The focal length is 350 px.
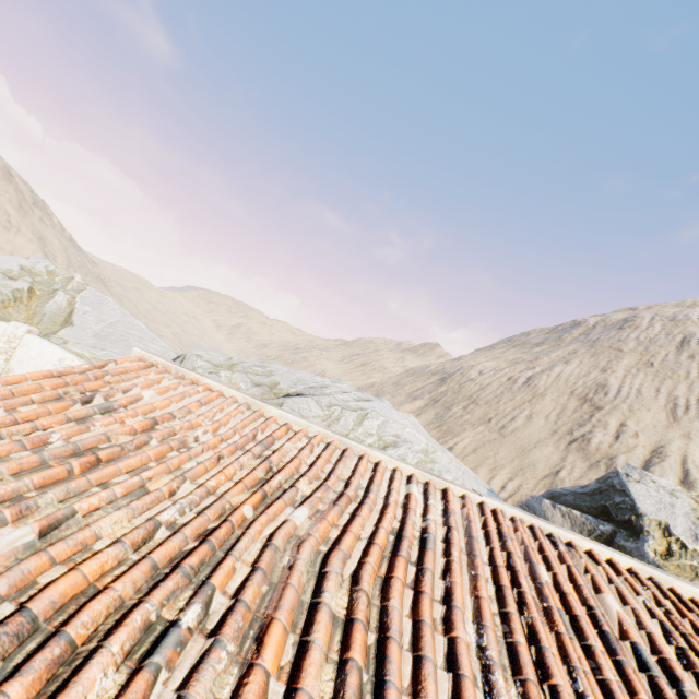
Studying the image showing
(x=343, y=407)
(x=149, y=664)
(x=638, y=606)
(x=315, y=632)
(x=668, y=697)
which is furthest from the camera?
(x=343, y=407)

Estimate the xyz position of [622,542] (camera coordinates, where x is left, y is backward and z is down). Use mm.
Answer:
(-8704, -11164, 6158)

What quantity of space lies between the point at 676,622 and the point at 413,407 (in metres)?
48.2

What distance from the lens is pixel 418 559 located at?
8.37ft

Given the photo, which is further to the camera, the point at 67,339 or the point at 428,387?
the point at 428,387

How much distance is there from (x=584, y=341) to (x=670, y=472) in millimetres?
37556

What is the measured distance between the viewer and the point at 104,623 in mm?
1541

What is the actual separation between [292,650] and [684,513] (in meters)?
15.0

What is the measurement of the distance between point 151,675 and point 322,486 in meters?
1.68

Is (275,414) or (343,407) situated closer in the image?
(275,414)

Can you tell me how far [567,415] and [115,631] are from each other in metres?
45.2

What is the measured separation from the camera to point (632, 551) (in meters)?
10.6

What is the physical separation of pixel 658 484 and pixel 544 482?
18345 mm

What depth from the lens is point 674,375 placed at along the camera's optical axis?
135 ft

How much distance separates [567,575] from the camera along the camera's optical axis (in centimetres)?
296

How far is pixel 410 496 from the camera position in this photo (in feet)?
10.8

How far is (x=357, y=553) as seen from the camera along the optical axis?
2.43 m

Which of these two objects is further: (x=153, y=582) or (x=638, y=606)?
(x=638, y=606)

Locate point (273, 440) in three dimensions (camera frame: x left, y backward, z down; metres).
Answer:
(0.76, -3.50, 0.91)

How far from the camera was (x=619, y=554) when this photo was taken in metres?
3.50

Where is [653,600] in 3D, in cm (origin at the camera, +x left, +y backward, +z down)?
(-263, -302, 217)

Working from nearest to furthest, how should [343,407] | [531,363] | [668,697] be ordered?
[668,697] → [343,407] → [531,363]

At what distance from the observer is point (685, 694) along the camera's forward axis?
7.02ft
